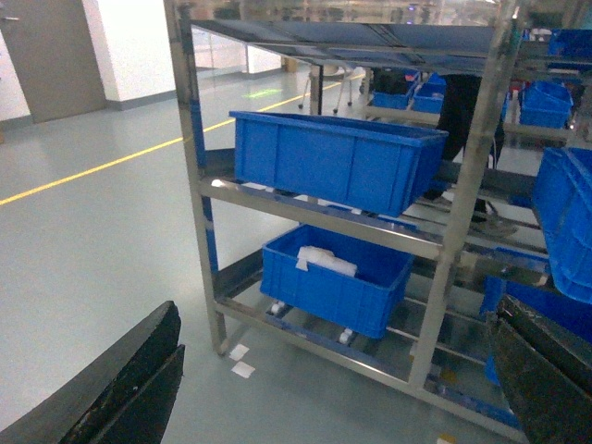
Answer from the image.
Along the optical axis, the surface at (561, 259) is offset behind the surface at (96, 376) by 0.532 meters.
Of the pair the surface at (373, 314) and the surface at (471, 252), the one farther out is the surface at (373, 314).
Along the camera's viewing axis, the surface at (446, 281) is 0.759 meters out.
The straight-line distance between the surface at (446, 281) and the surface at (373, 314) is 0.328 meters.
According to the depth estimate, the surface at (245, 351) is 1.365 meters from the camera.
